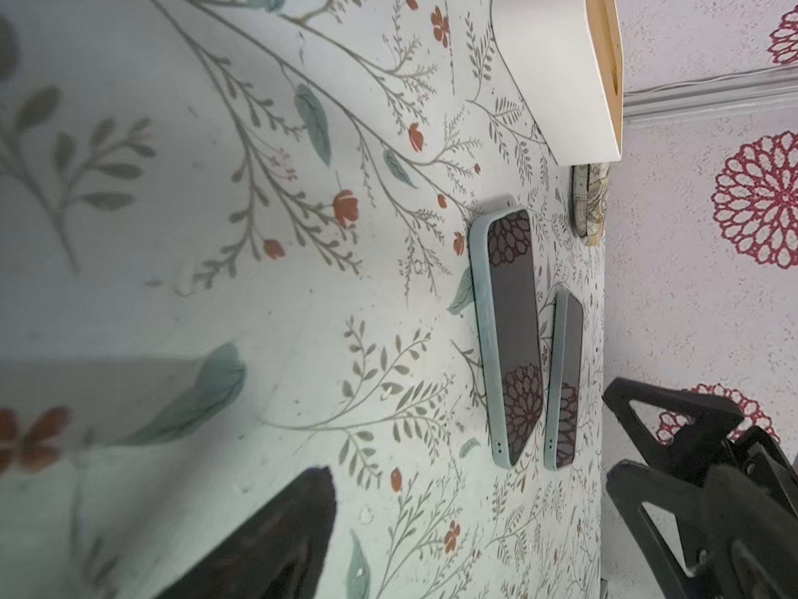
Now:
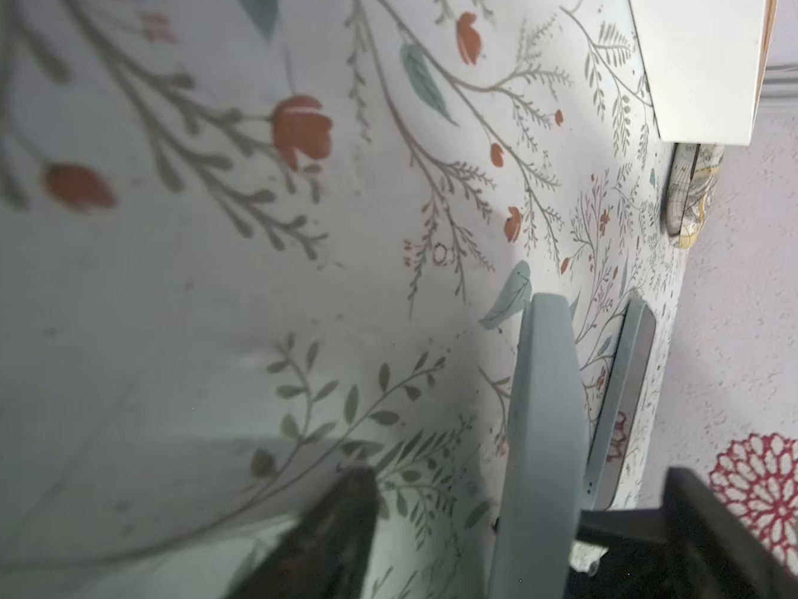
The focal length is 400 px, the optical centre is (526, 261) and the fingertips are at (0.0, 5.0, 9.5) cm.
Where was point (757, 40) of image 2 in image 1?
[601, 93]
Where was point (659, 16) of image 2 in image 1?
[535, 82]
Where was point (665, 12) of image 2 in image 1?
[539, 78]
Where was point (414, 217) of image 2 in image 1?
[401, 246]
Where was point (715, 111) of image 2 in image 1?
[590, 140]
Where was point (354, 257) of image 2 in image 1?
[375, 272]
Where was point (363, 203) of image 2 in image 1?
[376, 241]
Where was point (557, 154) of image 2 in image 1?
[480, 192]
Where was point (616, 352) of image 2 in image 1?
[553, 333]
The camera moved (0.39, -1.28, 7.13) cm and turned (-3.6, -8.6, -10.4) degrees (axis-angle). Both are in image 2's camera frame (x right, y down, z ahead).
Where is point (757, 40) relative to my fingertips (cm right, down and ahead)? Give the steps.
Same point in image 1: (601, 93)
Lens distortion: small
With the camera's turn undone = (601, 93) rotated by (3.6, 8.6, 10.4) degrees = (703, 77)
Parallax in x = 703 - 757 = -54 px
Pixels from centre = 703 - 526 = 177 px
Depth = (focal length * move right - pixels from centre * move ahead) / parallax = (400 * 0.39 - 177 * 7.13) / (-54) = (156 - 1262.01) / (-54) = -1106.01 / (-54) = 20.5 cm
Right of the camera ~ 12.0 cm
Down from the camera ~ -10.7 cm
Offset = (right, down, depth) - fingertips = (12.0, -10.7, 20.5) - (0.0, 5.0, 9.5) = (12.0, -15.7, 11.0) cm
Would closing now pinch that exact spot? no
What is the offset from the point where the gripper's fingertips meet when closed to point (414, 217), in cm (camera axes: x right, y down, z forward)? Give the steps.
Same point in image 1: (401, 246)
Lens distortion: small
With the camera's turn undone = (401, 246) rotated by (3.6, 8.6, 10.4) degrees = (470, 205)
Parallax in x = 470 - 414 = 56 px
Pixels from centre = 470 - 526 = -56 px
Depth = (focal length * move right - pixels from centre * move ahead) / parallax = (400 * 0.39 - (-56) * 7.13) / 56 = (156 - (-399.28)) / 56 = 555.28 / 56 = 9.9 cm
Right of the camera = (x - centre x) * depth / focal length = (414 - 526) * 9.9 / 400 = -2.8 cm
Down from the camera = (y - centre y) * depth / focal length = (217 - 261) * 9.9 / 400 = -1.1 cm
Offset = (right, down, depth) - fingertips = (-2.8, -1.1, 9.9) - (0.0, 5.0, 9.5) = (-2.8, -6.1, 0.4) cm
Would closing now pinch that exact spot? no
